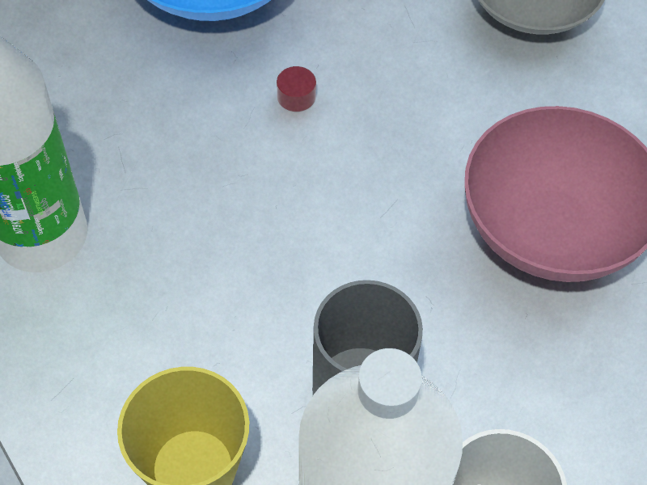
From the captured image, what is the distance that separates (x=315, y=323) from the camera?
792 mm

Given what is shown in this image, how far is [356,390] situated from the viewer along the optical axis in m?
0.569

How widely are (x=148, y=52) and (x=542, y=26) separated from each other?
36.6 centimetres

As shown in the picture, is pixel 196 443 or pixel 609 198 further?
pixel 609 198

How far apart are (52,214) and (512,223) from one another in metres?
0.374

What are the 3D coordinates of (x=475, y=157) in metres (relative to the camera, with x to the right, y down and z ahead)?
(0.123, -0.069, 0.936)

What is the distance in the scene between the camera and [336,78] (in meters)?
1.042

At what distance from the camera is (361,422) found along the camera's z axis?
0.567 metres

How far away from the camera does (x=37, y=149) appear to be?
0.811m

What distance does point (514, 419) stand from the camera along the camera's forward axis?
87.3 centimetres

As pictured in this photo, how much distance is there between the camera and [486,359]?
899mm

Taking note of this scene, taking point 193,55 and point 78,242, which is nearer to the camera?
point 78,242

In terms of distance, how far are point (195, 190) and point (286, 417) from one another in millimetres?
222

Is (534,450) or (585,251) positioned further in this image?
(585,251)

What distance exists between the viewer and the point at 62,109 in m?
1.019

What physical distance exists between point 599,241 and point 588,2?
0.255m

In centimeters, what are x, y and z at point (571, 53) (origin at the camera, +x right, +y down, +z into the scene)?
(22.9, -17.4, 106.2)
